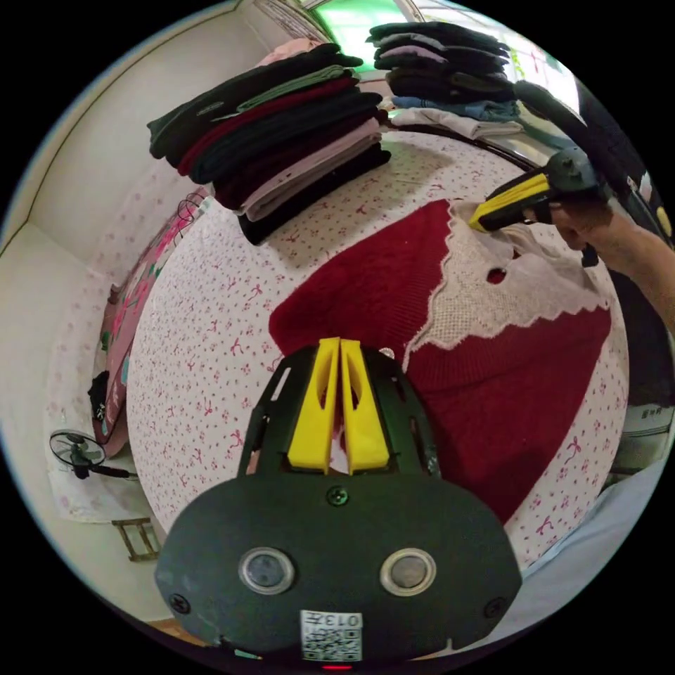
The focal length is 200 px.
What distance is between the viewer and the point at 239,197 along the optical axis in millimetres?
286

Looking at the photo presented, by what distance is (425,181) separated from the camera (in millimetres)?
293

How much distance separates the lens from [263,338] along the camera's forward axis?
0.931 feet

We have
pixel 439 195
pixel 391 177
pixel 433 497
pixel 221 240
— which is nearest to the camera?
pixel 433 497

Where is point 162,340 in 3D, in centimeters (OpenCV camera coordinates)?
(-49.0, -0.4, 41.6)

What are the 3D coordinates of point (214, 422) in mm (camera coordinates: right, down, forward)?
(-208, 133, 275)

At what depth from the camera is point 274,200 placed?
1.088 ft

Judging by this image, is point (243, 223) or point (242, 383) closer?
point (242, 383)

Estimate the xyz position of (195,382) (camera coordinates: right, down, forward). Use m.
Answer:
(-0.276, 0.078, 0.315)

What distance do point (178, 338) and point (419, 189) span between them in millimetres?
614

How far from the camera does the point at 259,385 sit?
0.265 metres

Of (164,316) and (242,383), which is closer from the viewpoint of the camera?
(242,383)

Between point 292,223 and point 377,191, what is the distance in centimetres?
18.6

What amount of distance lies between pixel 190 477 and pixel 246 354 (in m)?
0.288

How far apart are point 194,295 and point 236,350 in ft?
0.836

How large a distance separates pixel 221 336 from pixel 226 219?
16.77 inches

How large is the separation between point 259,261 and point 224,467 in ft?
1.219

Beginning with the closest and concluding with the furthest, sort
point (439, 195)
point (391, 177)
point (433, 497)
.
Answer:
point (433, 497), point (439, 195), point (391, 177)

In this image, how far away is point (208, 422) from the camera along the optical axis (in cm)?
27.9

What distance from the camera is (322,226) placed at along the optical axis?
1.094 ft

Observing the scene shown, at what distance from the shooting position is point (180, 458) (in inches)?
11.17

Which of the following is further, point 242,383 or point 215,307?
point 215,307

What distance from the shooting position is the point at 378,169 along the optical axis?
35.4 centimetres
